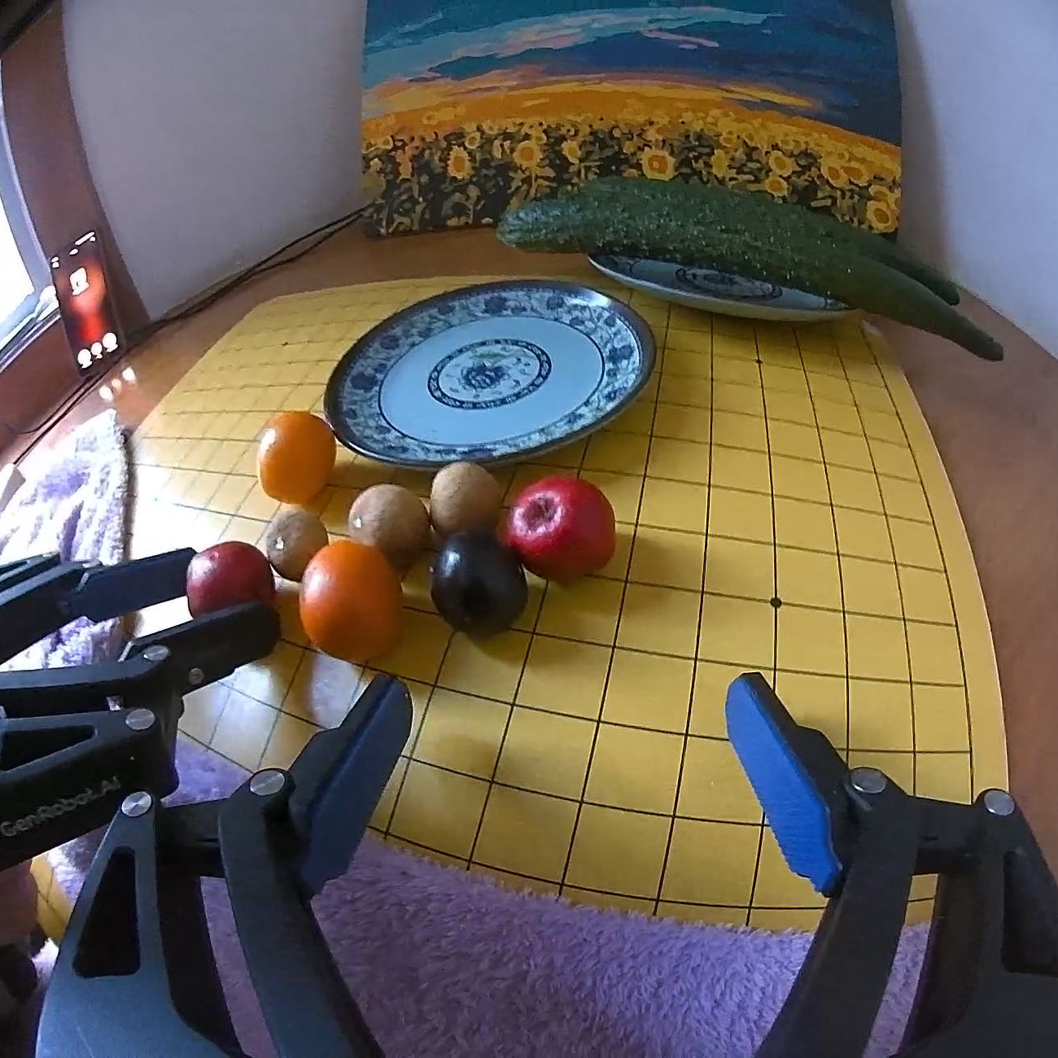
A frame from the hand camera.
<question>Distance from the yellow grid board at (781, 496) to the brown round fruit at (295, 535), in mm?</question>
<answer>169</answer>
